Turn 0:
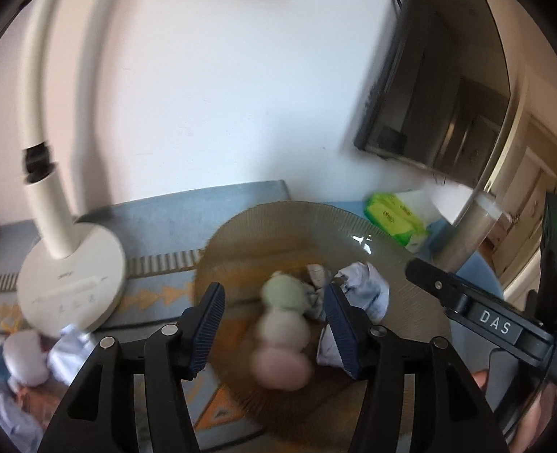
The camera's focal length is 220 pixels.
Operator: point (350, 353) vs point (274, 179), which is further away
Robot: I'd go with point (274, 179).
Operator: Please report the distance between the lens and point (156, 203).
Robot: Around 27.3 cm.
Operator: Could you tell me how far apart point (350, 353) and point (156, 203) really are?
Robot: Somewhere around 29.1 cm.
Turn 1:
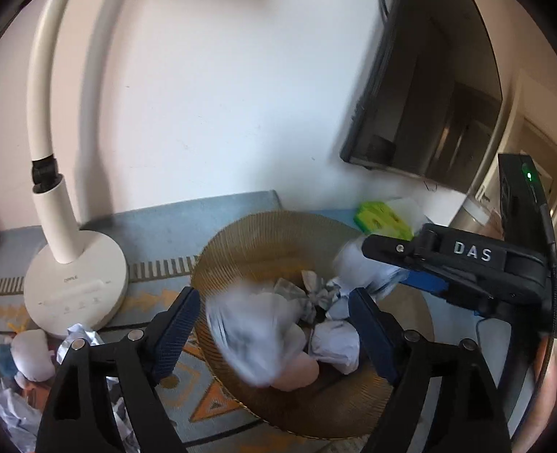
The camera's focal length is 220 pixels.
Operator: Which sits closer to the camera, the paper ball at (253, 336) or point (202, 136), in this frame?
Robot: The paper ball at (253, 336), it seems.
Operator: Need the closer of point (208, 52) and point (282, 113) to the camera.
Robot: Point (208, 52) is the nearer one.
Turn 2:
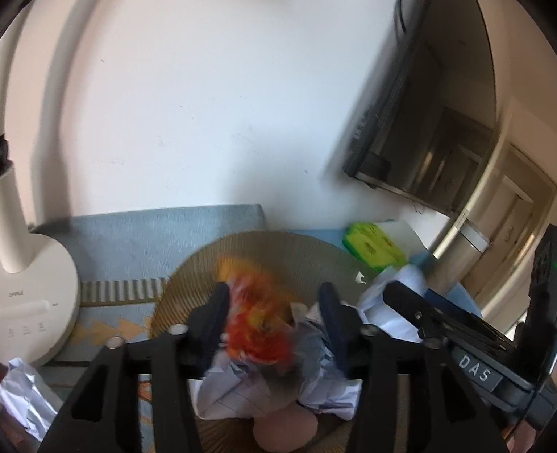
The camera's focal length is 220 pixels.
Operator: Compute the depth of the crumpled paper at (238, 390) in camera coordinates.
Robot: That's 10.0 cm.
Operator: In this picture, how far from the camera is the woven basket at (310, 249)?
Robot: The camera is 25.9 cm from the woven basket at (310, 249).
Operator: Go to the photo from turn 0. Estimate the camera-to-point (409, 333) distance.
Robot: Depth: 20.3 cm.
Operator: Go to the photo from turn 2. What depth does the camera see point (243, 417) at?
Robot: Roughly 9.3 cm from the viewpoint.
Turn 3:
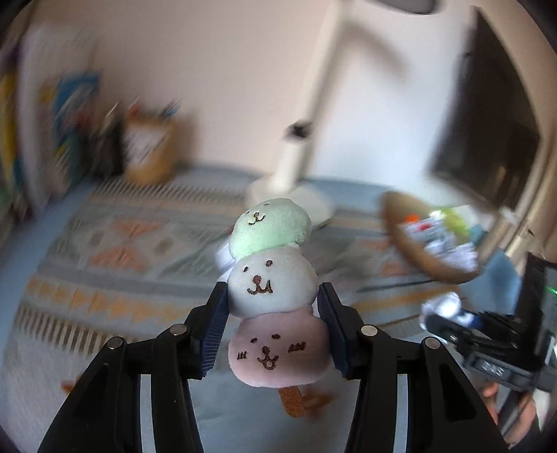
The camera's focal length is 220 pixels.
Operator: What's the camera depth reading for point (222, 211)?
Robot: Its depth is about 33.5 cm.
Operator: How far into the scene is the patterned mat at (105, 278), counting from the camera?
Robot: Somewhere near 18.0 cm.
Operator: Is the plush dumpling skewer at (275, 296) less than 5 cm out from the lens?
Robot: no
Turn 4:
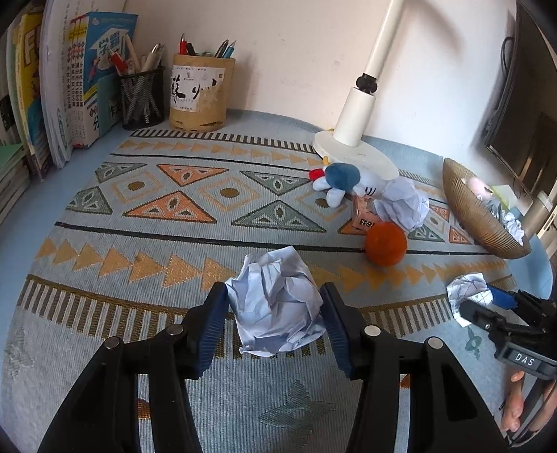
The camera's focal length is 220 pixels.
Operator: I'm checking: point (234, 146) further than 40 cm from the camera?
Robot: no
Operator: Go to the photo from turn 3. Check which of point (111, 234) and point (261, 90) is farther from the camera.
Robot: It's point (261, 90).
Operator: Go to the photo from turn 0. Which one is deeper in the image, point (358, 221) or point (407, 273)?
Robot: Point (358, 221) is the farther one.
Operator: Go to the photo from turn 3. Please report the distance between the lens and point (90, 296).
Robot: 15.6 cm or so.
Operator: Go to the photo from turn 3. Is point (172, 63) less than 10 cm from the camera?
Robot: no
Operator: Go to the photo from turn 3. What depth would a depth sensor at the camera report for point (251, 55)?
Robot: Maybe 32.0 cm.
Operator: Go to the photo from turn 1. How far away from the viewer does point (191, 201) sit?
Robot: 31.9 cm, roughly.
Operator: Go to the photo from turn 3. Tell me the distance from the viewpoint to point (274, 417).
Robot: 12.8 cm or so.
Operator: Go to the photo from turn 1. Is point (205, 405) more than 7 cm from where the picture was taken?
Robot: yes
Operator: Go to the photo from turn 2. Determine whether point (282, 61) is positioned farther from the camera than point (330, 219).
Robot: no
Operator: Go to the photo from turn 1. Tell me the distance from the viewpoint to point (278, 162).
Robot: Point (278, 162) sits about 35.4 cm away.
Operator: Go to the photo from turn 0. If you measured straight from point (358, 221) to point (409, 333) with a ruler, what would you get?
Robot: Roughly 16.0 cm in a straight line.
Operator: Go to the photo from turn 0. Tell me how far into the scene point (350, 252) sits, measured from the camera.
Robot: Estimated at 28.9 cm.
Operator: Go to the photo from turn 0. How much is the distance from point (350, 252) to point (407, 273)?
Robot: My estimate is 14.2 cm.
